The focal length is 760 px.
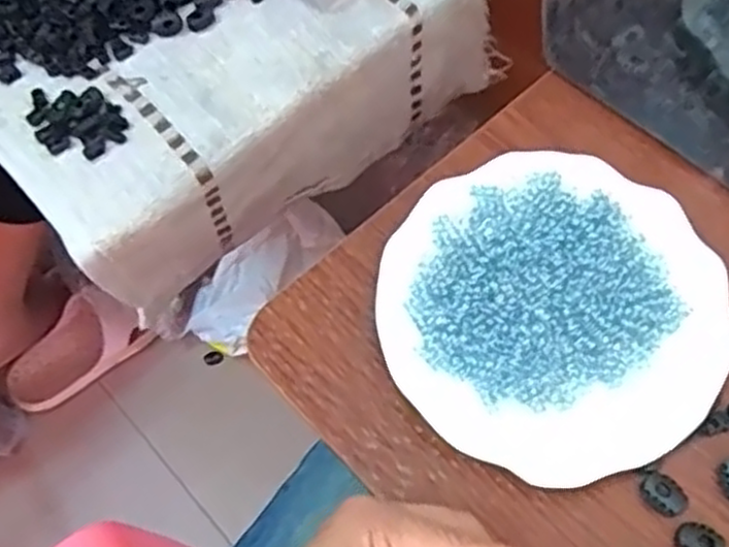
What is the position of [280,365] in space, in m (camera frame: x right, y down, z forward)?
(-0.047, 0.052, 0.427)

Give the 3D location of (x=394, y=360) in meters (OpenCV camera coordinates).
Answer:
(0.016, 0.045, 0.394)

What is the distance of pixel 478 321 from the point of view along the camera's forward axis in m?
0.402

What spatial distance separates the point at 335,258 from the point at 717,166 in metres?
0.239

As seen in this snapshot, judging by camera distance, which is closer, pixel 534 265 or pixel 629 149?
pixel 534 265

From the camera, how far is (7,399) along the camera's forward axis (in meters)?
0.924

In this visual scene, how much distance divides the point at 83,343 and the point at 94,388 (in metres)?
0.058

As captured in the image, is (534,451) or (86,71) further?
(86,71)

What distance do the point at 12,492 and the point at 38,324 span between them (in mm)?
203

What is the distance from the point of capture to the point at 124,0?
0.559 metres

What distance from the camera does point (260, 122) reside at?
0.529m

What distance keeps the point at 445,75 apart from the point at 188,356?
0.512 metres

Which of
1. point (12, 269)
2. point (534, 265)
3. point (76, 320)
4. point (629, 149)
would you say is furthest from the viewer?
point (76, 320)

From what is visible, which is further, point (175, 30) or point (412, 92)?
point (412, 92)

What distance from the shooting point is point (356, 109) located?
591 mm

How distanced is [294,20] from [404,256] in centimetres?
24.3

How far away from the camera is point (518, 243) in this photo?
0.419 meters

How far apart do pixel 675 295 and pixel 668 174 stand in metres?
0.100

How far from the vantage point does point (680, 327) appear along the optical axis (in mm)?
398

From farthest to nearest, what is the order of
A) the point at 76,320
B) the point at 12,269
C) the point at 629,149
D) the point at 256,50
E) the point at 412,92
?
1. the point at 76,320
2. the point at 12,269
3. the point at 412,92
4. the point at 256,50
5. the point at 629,149

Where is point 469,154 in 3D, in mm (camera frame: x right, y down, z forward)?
(67, -75, 475)

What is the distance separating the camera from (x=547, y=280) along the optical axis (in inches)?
15.99

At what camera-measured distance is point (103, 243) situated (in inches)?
19.62
